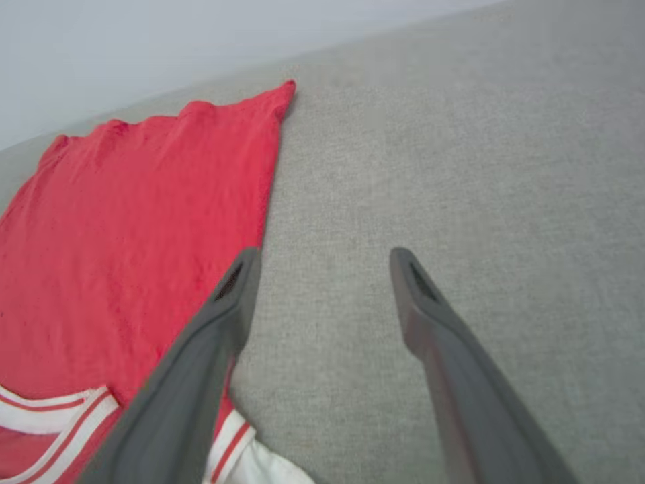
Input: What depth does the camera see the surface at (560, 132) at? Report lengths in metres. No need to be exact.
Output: That's 0.22 m.
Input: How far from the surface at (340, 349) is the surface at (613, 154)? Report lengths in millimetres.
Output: 209 mm
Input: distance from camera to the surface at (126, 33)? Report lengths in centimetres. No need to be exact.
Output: 51 cm or so.
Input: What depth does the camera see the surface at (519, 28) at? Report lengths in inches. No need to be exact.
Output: I'd estimate 12 in.
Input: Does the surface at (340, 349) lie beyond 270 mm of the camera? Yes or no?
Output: No
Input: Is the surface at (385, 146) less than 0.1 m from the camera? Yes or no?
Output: No
